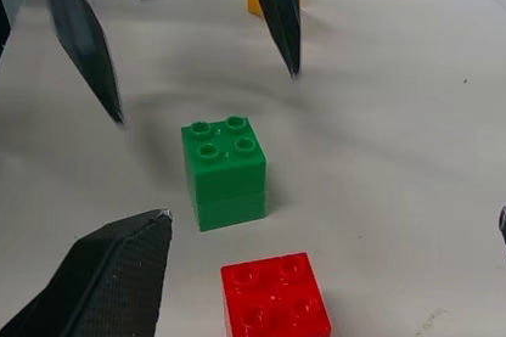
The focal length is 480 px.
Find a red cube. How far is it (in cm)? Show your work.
Location: (277, 323)
Edges: (227, 331), (327, 314)
Apparent span = sqrt((327 - 227)^2 + (331 - 314)^2) = 101 px
True span: about 3.0 cm
Depth = focal length * true span / apparent span = 480 * 3.0 / 101 = 14.3 cm
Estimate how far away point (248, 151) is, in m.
0.189
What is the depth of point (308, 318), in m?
0.141
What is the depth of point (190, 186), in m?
0.207
